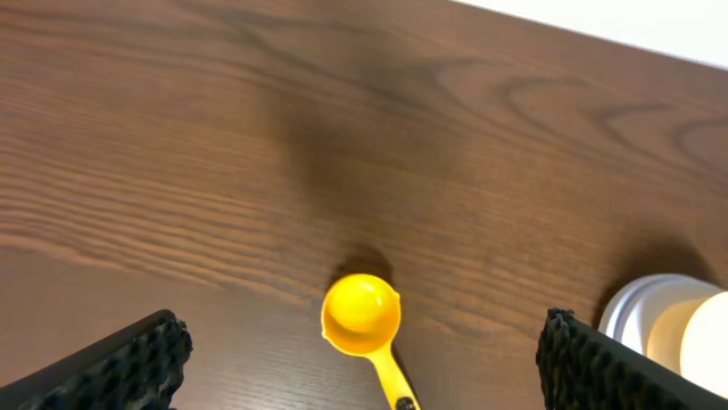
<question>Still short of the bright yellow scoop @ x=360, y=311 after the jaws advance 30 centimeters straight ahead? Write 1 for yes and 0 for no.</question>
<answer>0</answer>
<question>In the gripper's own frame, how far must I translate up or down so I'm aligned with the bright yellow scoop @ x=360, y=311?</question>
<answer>down 15.1 centimeters</answer>
